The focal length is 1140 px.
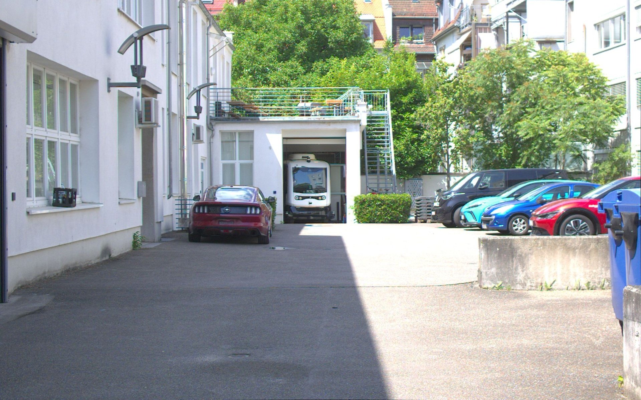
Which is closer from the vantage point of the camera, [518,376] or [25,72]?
[518,376]

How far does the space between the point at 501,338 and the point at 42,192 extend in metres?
8.40

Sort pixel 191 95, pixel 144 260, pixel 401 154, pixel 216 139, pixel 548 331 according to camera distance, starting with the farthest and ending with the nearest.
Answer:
pixel 401 154 > pixel 216 139 > pixel 191 95 > pixel 144 260 > pixel 548 331

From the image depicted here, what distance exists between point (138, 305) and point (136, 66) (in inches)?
388

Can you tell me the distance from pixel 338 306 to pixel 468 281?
133 inches

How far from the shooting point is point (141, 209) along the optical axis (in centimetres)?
2327

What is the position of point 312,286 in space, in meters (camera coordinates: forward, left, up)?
(15.04, 0.07, -1.18)

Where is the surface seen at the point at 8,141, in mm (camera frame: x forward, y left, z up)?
(14004, 3794, 668)

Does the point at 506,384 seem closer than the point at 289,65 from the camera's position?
Yes

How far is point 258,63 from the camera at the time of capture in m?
70.2

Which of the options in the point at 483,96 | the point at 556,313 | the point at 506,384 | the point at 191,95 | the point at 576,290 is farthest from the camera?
the point at 483,96

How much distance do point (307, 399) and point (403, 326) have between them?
151 inches

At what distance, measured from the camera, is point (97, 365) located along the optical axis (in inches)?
369

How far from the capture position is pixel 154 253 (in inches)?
873

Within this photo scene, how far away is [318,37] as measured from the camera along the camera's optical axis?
72.6 m

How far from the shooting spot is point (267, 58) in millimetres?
70477

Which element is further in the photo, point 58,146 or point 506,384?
point 58,146

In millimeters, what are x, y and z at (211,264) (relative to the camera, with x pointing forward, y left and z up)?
(19501, 1825, -1158)

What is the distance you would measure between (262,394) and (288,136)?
35548 mm

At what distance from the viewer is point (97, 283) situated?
15539 mm

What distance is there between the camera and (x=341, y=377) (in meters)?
8.62

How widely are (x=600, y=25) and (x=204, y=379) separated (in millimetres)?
48811

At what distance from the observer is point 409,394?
7.87 metres
